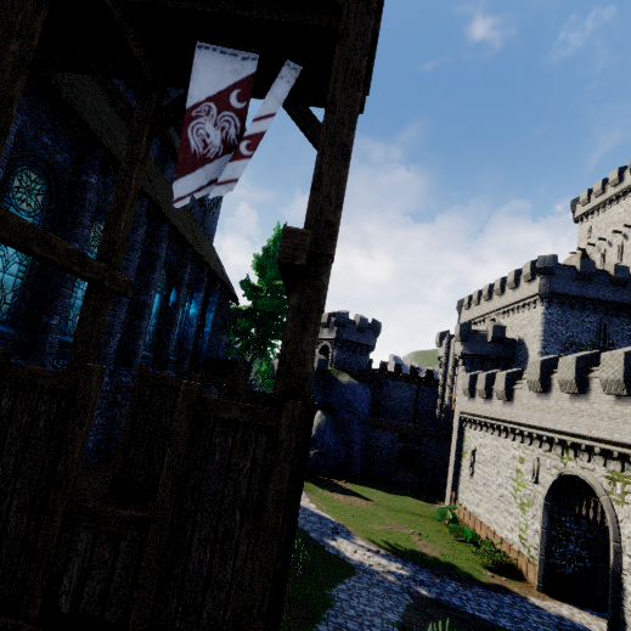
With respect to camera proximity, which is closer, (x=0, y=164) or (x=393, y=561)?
(x=0, y=164)

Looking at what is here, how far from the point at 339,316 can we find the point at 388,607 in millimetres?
33055

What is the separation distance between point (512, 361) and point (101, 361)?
126 feet

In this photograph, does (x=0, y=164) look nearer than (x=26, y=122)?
Yes

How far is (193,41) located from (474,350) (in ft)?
132

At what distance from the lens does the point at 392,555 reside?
71.5 feet

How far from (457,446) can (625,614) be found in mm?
18348

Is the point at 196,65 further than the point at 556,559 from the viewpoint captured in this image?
No

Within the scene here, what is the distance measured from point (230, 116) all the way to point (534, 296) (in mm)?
38055

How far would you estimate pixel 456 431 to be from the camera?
34.4 metres

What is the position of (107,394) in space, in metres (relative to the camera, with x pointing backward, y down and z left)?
(-12.50, 2.61, 6.85)

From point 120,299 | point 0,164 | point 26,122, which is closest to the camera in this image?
point 0,164

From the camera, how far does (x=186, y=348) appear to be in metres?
20.5

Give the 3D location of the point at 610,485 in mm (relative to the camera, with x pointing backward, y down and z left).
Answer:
(-17460, 7495, -12939)

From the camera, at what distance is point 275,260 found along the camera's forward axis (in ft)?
89.6

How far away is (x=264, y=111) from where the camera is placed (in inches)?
264

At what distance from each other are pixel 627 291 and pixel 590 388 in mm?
23498

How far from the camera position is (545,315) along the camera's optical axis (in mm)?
36307

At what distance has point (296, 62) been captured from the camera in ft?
22.2

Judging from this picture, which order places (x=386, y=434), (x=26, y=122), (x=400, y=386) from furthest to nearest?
(x=400, y=386) → (x=386, y=434) → (x=26, y=122)

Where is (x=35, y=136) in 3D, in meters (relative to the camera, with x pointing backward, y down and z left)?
(-8.66, -4.05, 6.35)

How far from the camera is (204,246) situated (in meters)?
22.9

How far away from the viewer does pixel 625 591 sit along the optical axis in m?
15.8
